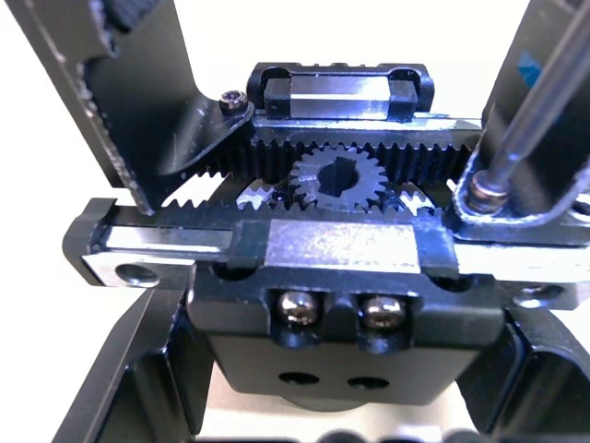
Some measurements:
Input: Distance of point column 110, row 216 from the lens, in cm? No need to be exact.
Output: Approximately 6 centimetres
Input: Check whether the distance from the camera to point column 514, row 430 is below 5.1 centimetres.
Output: No
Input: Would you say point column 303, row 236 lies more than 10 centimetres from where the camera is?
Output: No
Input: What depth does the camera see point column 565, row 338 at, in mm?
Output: Approximately 63 millimetres
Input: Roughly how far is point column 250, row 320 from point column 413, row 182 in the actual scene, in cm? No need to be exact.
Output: Approximately 5 centimetres
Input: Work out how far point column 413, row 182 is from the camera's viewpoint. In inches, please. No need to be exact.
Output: Approximately 3 inches
